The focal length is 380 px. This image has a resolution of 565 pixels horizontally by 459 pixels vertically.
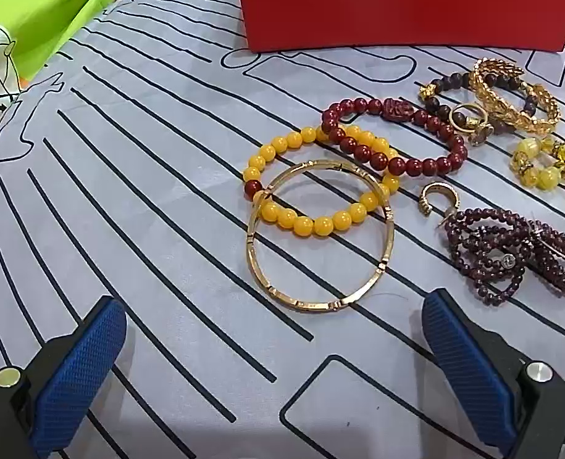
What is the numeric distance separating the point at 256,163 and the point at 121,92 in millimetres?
115

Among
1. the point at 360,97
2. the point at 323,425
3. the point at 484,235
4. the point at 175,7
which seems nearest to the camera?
the point at 323,425

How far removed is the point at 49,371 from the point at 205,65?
0.664ft

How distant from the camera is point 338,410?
0.108m

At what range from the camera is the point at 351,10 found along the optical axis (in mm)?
195

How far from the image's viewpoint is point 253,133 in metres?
0.180

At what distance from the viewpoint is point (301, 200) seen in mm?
157

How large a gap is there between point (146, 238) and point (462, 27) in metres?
0.224

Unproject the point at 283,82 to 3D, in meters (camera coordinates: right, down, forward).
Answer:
(0.001, -0.081, 0.200)

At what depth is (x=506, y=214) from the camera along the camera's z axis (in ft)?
0.440

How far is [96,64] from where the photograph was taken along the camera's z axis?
0.238m

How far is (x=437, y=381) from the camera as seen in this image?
109 mm

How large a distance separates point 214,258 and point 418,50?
0.600 ft

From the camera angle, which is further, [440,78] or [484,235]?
[440,78]

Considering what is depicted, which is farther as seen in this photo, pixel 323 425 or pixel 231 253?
pixel 231 253

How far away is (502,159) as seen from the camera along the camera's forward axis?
6.30 inches

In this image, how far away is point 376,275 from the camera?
0.433ft

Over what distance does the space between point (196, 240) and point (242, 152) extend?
0.164ft

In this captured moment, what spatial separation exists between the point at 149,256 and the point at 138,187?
1.55 inches

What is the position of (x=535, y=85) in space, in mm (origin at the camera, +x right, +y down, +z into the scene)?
(155, -82, 182)

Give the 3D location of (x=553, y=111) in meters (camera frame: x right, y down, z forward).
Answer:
(0.157, -0.062, 0.170)

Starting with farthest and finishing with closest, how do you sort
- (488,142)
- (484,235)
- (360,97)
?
1. (360,97)
2. (488,142)
3. (484,235)

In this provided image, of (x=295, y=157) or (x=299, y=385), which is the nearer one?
(x=299, y=385)
